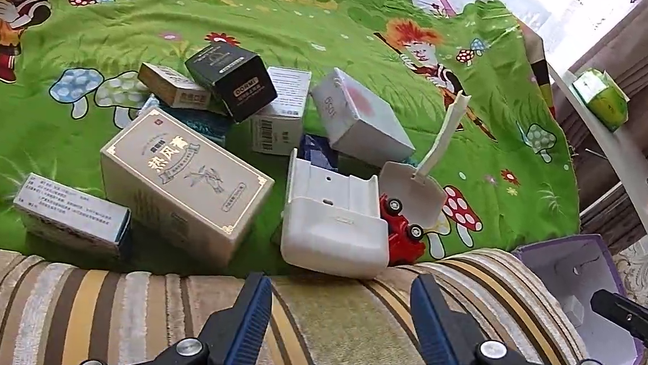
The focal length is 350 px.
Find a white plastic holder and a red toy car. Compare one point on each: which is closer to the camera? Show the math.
White plastic holder: pixel (337, 222), depth ≈ 19.5 cm
Red toy car: pixel (402, 229), depth ≈ 25.4 cm
Depths: 19.5 < 25.4
Closer to the camera: white plastic holder
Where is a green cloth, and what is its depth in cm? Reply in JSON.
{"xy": [288, 24], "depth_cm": 43.0}
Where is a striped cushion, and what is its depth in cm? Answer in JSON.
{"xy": [288, 364], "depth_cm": 12.5}
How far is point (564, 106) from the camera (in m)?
0.963
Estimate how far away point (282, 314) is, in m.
0.151
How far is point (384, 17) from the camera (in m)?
0.544
